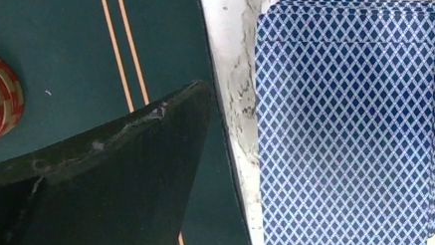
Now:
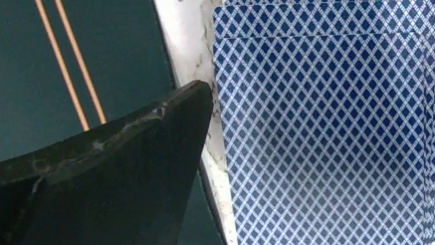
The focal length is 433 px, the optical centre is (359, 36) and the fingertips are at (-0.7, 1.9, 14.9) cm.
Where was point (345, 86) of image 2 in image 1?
[365, 86]
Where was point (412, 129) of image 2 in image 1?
[422, 128]
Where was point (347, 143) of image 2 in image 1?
[365, 138]
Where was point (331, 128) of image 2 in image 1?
[352, 124]
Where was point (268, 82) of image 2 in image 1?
[299, 80]
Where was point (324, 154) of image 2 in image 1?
[343, 146]
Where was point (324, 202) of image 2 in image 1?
[341, 190]
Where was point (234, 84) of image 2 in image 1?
[270, 81]
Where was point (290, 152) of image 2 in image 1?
[314, 143]
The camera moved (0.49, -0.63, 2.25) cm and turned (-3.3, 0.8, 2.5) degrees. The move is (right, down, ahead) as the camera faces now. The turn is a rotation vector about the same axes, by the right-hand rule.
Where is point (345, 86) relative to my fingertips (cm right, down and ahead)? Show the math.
Match in image 1: (365, 86)
Lens distortion: small
With the camera's turn undone = (365, 86) rotated by (3.3, -0.8, -2.5) degrees = (361, 61)
Disparity in y = 61 − 86 = -25 px
Pixels from centre = 61 − 36 = 25 px
Depth = (focal length × move down − pixels from centre × move ahead) ÷ disparity = (433 × (-0.63) − 25 × 2.25) ÷ (-25) = (-272.79 − 56.25) ÷ (-25) = -329.04 ÷ (-25) = 13.2 cm
Right of the camera = (x − centre x) × depth ÷ focal length = (345 − 359) × 13.2 ÷ 433 = -0.4 cm
Down from the camera = (y − centre y) × depth ÷ focal length = (86 − 36) × 13.2 ÷ 433 = 1.5 cm
From the fingertips = (right, down, depth) − fingertips = (-0.4, 1.5, 13.2) − (-0.7, 1.9, 14.9) = (0.3, -0.4, -1.7) cm
If I closed now, would that point be between the fingertips? maybe
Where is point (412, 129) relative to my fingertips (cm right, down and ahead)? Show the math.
Match in image 1: (422, 128)
Lens distortion: small
With the camera's turn undone = (422, 128) rotated by (3.3, -0.8, -2.5) degrees = (419, 99)
Disparity in y = 99 − 129 = -30 px
Pixels from centre = 99 − 36 = 63 px
Depth = (focal length × move down − pixels from centre × move ahead) ÷ disparity = (433 × (-0.63) − 63 × 2.25) ÷ (-30) = (-272.79 − 141.75) ÷ (-30) = -414.54 ÷ (-30) = 13.8 cm
Right of the camera = (x − centre x) × depth ÷ focal length = (412 − 359) × 13.8 ÷ 433 = 1.7 cm
Down from the camera = (y − centre y) × depth ÷ focal length = (129 − 36) × 13.8 ÷ 433 = 3.0 cm
From the fingertips = (right, down, depth) − fingertips = (1.7, 3.0, 13.8) − (-0.7, 1.9, 14.9) = (2.4, 1.1, -1.1) cm
If I closed now, would that point be between the fingertips? maybe
